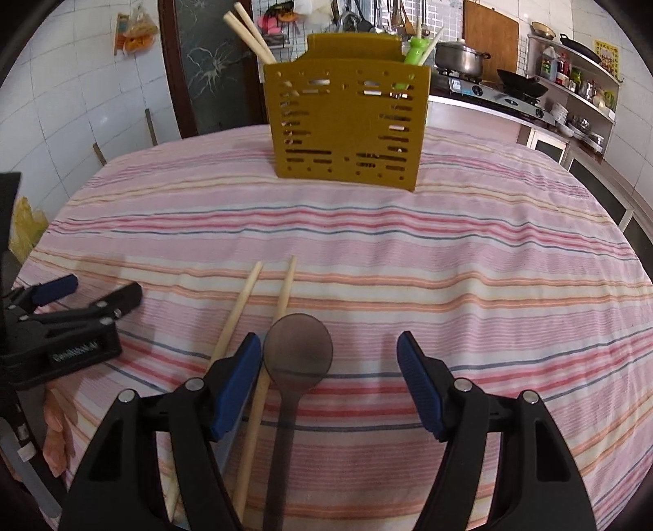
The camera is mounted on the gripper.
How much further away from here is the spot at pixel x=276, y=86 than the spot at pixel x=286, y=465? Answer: approx. 3.9 inches
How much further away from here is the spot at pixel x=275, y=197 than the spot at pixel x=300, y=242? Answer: approx. 1.7 inches
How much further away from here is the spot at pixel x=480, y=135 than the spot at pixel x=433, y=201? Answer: approx. 5.9 inches
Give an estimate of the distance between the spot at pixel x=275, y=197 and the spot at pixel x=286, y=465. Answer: approx. 8.4 inches
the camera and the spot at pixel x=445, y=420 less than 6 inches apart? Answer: yep
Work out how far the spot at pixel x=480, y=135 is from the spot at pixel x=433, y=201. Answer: approx. 12.2 inches
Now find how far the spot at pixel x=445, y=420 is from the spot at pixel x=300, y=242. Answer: approx. 5.9 inches
